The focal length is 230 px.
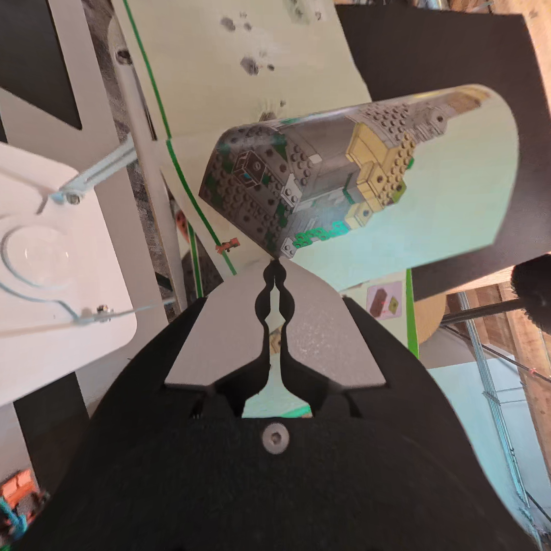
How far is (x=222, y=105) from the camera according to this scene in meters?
0.162

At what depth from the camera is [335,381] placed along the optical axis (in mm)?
64

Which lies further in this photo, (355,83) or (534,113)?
(534,113)

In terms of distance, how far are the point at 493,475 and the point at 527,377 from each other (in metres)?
1.915

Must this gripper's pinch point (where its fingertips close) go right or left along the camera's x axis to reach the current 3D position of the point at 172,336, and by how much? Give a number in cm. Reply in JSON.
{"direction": "left", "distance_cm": 3.5}

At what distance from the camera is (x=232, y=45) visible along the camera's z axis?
0.179 metres

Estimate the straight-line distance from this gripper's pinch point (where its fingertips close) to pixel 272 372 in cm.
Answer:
8.3

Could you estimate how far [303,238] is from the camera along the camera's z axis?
14.1 cm

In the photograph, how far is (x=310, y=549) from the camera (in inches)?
1.44

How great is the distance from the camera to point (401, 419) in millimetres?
56

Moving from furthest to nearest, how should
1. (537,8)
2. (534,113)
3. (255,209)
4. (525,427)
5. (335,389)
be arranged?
(525,427)
(537,8)
(534,113)
(255,209)
(335,389)

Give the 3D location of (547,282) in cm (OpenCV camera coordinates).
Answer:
(122.5, 3.2, 104.0)

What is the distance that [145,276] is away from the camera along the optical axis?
0.356 meters

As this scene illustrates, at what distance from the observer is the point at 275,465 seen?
0.045 m

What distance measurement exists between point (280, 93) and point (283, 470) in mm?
225

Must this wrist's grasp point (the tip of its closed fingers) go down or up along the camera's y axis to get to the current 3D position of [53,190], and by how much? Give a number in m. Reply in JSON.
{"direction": "up", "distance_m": 0.086}

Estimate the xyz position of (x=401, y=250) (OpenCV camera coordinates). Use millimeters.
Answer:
(89, -17, 163)

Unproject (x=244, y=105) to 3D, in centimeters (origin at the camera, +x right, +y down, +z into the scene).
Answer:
(-2.2, -12.4, 16.8)

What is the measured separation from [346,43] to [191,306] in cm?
26.1

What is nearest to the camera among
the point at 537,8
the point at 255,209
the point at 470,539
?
the point at 470,539

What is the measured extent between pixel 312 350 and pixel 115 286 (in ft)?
1.021

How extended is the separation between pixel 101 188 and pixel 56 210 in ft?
0.289

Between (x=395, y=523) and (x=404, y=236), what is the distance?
0.152 meters

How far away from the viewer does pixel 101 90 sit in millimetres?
369

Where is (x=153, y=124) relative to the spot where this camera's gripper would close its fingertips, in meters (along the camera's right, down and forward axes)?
(-0.076, -0.086, 0.000)

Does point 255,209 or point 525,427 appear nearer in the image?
point 255,209

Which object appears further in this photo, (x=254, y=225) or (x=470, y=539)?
(x=254, y=225)
